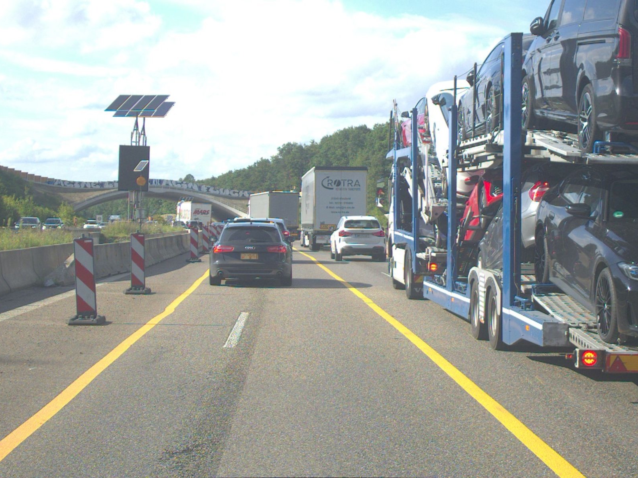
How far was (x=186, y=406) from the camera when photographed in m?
11.1

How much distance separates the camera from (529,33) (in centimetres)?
1414

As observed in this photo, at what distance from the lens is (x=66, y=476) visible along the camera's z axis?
7.95m

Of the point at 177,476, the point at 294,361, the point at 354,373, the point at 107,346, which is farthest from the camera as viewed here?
the point at 107,346

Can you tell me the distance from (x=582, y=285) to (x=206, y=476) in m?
6.56

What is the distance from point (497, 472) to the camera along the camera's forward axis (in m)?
8.28

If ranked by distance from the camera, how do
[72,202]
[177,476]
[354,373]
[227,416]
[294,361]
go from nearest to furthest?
[177,476] → [227,416] → [354,373] → [294,361] → [72,202]

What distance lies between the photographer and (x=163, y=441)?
9.30 meters

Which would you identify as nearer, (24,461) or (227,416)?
(24,461)

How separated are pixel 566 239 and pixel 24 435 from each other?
674 cm

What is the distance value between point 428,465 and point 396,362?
19.9ft

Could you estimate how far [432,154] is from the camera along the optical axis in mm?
24408

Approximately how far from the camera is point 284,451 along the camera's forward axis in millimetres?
9065

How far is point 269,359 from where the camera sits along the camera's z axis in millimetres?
14723

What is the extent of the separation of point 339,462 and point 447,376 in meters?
4.86

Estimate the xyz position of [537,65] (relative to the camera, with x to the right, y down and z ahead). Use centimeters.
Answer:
(226, -178, 1412)

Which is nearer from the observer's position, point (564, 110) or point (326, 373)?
point (326, 373)

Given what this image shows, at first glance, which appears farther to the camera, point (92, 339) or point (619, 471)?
point (92, 339)

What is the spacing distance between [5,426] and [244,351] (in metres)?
5.71

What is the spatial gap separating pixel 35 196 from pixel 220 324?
124 inches

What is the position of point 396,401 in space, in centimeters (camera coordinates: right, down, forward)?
(66, 137, 1161)

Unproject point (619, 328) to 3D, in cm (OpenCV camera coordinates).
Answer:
(266, 79, 1212)

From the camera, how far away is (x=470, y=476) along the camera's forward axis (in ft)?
27.0
